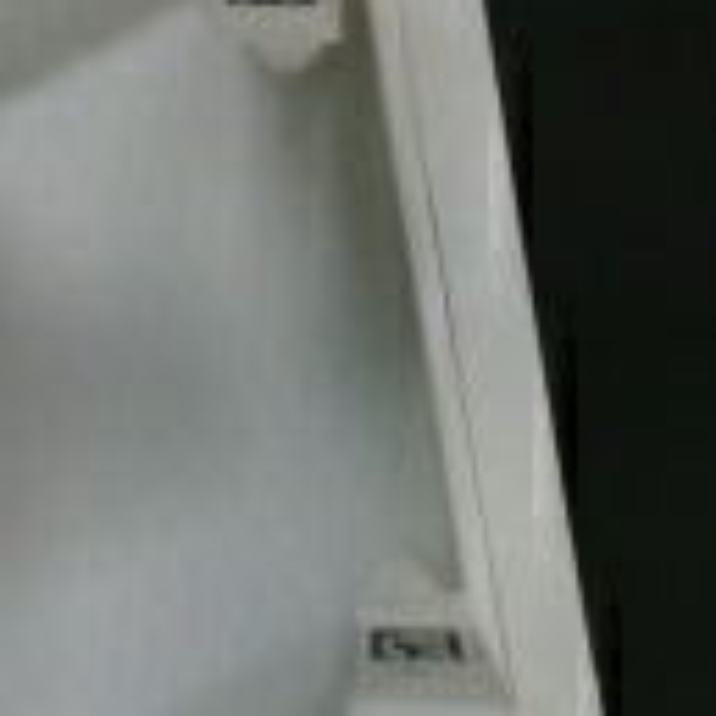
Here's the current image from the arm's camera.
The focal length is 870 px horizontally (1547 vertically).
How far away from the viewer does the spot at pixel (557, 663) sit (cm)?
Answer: 22.4 cm
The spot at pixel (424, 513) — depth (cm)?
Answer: 25.1 cm
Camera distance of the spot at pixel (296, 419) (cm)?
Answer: 25.1 cm
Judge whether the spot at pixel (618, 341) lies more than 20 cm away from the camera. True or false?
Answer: true
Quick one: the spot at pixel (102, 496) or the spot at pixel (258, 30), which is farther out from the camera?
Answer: the spot at pixel (102, 496)
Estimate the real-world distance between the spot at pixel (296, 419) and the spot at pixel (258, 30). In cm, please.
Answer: 7.4 cm
